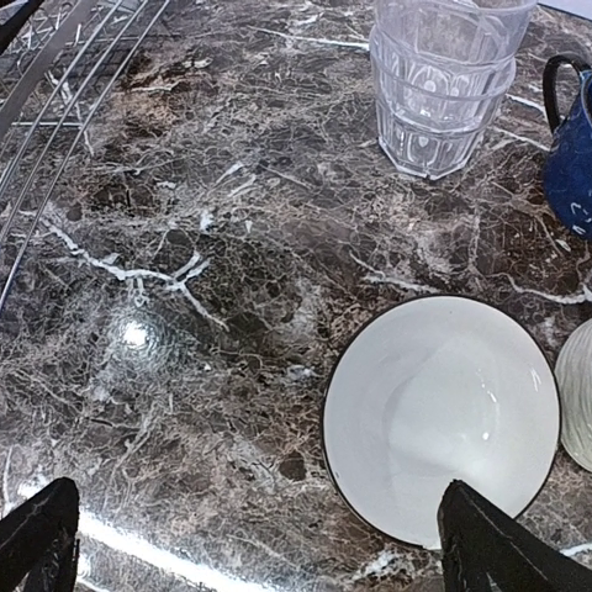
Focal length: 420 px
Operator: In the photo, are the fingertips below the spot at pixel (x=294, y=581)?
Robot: no
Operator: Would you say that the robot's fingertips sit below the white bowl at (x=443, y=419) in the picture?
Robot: yes
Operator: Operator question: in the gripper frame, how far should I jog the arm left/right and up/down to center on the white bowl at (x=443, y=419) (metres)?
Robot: right: 0.086 m, down: 0.043 m
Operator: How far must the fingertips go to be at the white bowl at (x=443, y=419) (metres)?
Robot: around 0.122 m
